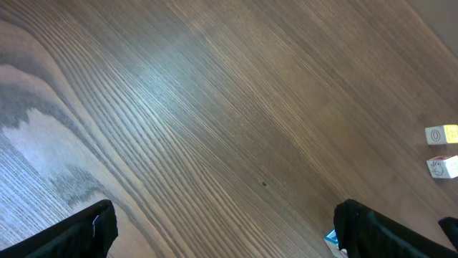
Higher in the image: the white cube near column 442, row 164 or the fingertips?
the white cube near column 442, row 164
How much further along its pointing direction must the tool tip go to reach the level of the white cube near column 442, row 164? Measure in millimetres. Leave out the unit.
236
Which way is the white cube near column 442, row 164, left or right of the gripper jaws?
right
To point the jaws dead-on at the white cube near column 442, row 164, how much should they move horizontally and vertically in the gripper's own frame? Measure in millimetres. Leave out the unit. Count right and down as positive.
[341, 140]
